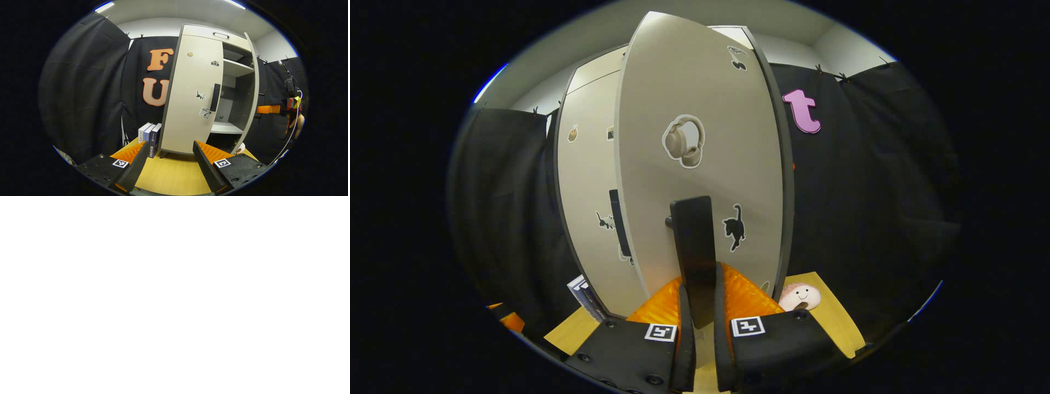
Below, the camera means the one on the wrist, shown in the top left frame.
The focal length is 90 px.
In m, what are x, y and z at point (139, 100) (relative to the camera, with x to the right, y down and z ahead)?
(-0.399, 0.035, 0.975)

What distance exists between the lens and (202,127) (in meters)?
0.450

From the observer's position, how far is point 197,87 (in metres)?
0.439

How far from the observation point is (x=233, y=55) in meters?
0.524

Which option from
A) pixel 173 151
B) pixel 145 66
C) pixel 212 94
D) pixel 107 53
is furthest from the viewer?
pixel 145 66

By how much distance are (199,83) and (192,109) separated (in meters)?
0.157

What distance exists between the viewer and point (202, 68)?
0.430 metres

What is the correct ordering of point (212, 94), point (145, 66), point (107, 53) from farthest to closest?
point (145, 66) → point (107, 53) → point (212, 94)

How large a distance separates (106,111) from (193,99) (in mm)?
826

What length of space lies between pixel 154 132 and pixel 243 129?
0.576m

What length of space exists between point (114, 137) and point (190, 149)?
889 mm

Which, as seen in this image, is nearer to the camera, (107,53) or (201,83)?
(201,83)

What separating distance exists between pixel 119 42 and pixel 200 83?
0.970 m

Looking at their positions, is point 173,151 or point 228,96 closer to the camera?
point 173,151

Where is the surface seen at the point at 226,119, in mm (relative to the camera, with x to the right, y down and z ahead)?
(485, 224, 705)

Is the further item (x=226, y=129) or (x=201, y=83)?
(x=226, y=129)

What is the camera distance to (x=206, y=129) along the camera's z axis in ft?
1.470

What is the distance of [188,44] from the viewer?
0.432 m

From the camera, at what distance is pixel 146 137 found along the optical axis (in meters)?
0.475

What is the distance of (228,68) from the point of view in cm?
50.7

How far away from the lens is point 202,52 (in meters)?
0.424

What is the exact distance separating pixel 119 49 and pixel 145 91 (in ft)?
2.105

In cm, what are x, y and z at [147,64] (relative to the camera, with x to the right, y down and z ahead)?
(-30.0, -43.2, 92.0)
